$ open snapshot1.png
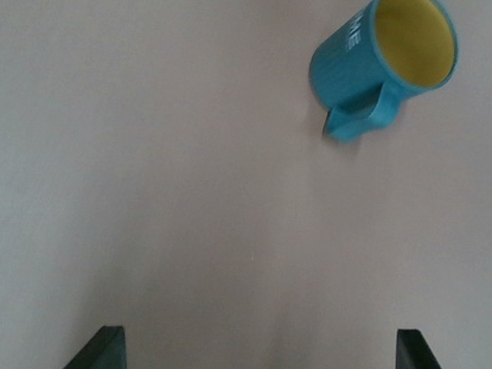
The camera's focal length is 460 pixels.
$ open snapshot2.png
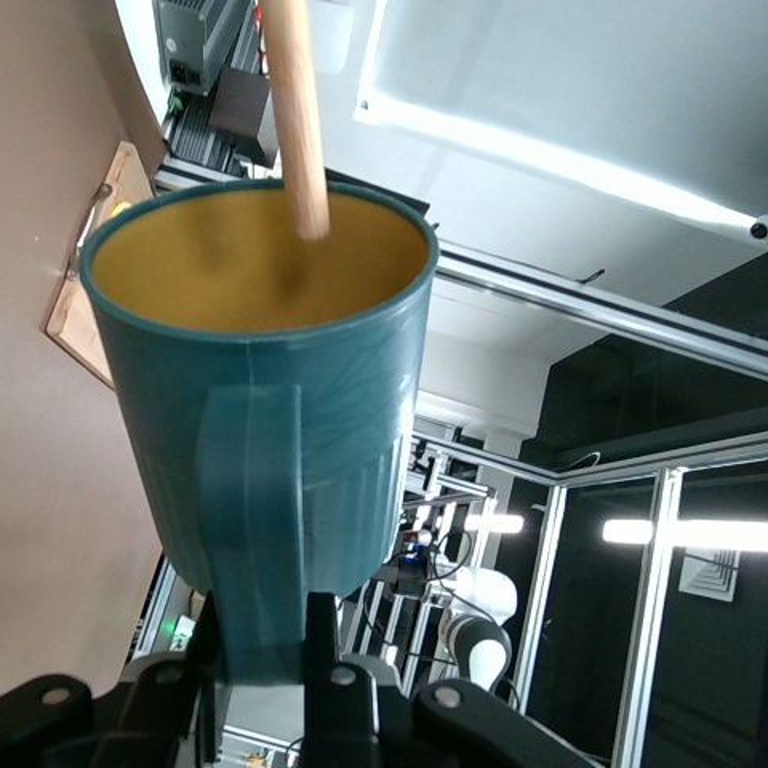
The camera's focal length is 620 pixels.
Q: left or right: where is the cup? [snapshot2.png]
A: Left.
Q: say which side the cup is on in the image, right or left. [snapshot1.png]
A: Right.
